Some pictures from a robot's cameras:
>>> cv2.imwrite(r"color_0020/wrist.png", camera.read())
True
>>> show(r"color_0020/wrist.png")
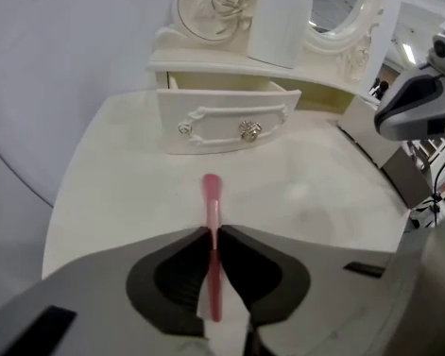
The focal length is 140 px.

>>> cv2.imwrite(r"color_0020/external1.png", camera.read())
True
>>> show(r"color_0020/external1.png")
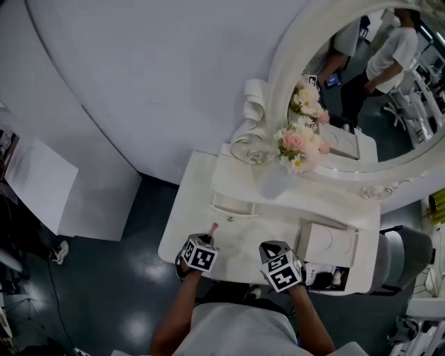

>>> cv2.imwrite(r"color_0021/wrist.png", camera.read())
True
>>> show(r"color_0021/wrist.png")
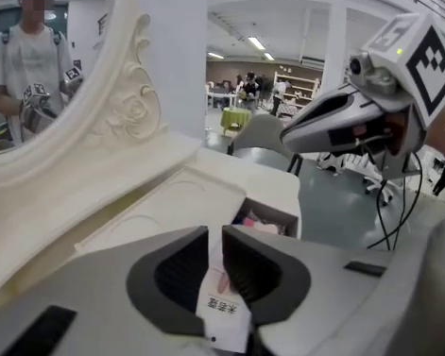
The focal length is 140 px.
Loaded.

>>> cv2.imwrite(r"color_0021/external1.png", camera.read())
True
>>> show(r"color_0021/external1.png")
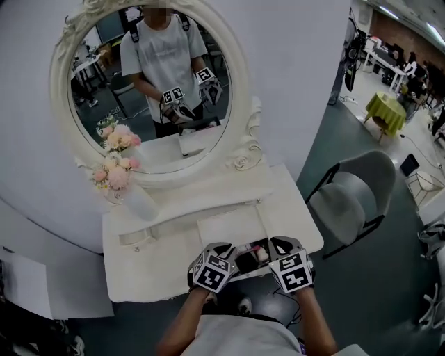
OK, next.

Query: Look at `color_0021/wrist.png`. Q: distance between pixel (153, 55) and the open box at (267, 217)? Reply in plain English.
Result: The segment joining pixel (153, 55) and the open box at (267, 217) has a length of 0.442 m.
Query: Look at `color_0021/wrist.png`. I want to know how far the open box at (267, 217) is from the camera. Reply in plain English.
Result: In camera coordinates, the open box at (267, 217) has a depth of 0.245 m.
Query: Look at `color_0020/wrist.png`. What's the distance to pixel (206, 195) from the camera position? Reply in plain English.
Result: The distance from the camera to pixel (206, 195) is 0.136 m.
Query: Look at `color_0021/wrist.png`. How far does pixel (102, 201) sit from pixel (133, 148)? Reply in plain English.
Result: The straight-line distance between pixel (133, 148) and pixel (102, 201) is 0.171 m.
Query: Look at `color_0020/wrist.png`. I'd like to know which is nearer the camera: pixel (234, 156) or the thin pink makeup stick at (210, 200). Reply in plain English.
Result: Looking at pixel (234, 156) and the thin pink makeup stick at (210, 200), what sits nearer the lens is the thin pink makeup stick at (210, 200).
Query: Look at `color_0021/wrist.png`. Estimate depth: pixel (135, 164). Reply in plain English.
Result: Pixel (135, 164) lies at roughly 0.268 m from the camera.
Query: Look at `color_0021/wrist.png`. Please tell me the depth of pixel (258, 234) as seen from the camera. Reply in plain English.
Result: The camera is separated from pixel (258, 234) by 0.098 m.
